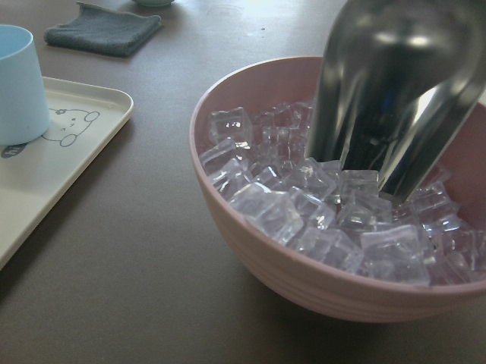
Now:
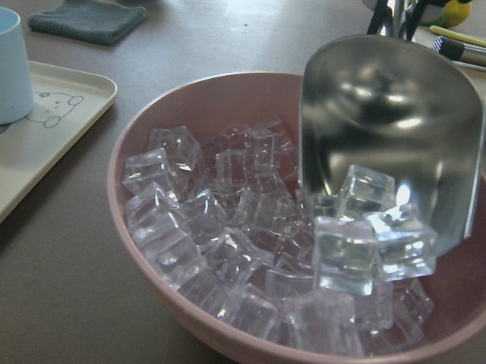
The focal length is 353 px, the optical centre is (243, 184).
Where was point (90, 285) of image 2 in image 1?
[108, 318]
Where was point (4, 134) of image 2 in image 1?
[19, 155]
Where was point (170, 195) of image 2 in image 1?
moved
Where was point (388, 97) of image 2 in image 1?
moved
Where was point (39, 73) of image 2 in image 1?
[55, 90]
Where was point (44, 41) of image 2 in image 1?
[60, 55]
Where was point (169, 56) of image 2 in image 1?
[186, 65]
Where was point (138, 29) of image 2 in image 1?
[154, 39]
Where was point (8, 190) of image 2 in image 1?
[24, 215]
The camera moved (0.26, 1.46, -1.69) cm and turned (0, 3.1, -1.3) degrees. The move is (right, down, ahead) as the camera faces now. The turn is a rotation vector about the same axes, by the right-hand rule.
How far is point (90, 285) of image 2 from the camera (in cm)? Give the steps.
In image 1: (108, 318)
Lens distortion: small
With the camera's turn undone = (108, 318) rotated by (0, -3.1, 1.3) degrees = (83, 318)
Shift in y = 318 - 285 = 33 px
Pixels from centre = 318 - 184 = 134 px
Depth = (focal length × move down - pixels from centre × move ahead) / shift = (353 × 1.46 - 134 × (-1.69)) / 33 = (515.38 - (-226.46)) / 33 = 741.84 / 33 = 22.5 cm
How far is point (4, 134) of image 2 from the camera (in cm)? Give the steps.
In image 1: (19, 155)
Lens distortion: small
With the camera's turn undone = (19, 155) rotated by (0, -3.1, 1.3) degrees = (-8, 148)
Shift in y = 148 - 134 = 14 px
Pixels from centre = 148 - 184 = -36 px
Depth = (focal length × move down - pixels from centre × move ahead) / shift = (353 × 1.46 - (-36) × (-1.69)) / 14 = (515.38 - 60.84) / 14 = 454.54 / 14 = 32.5 cm
